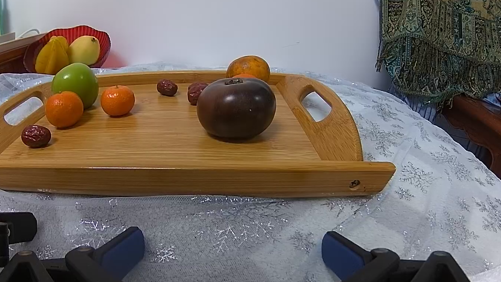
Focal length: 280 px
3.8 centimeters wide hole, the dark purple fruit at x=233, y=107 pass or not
no

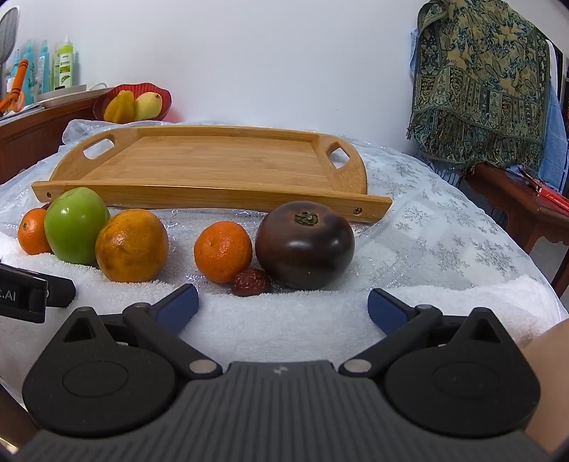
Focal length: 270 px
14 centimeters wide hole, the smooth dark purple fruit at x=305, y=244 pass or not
yes

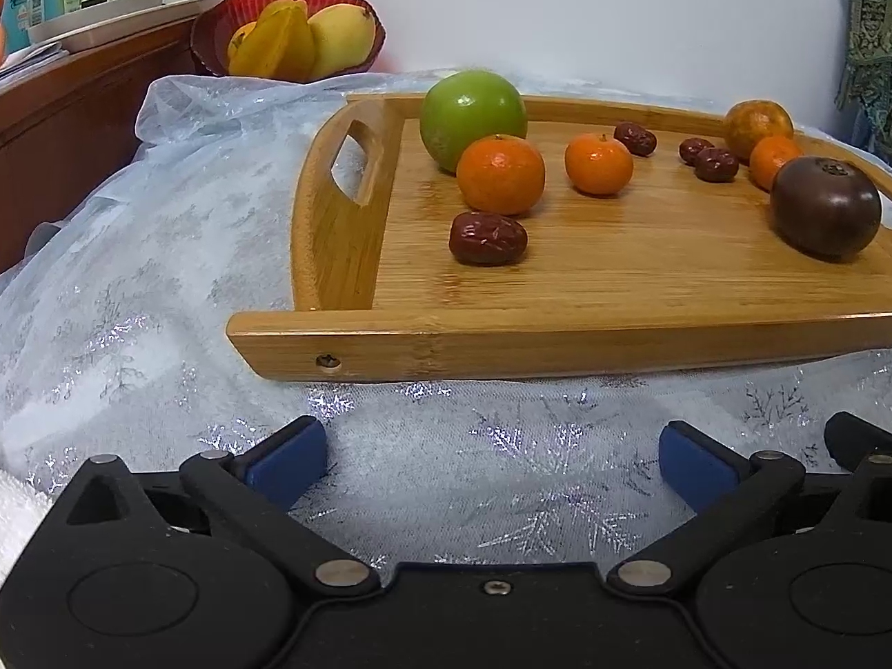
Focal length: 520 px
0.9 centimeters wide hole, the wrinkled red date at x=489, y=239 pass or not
no

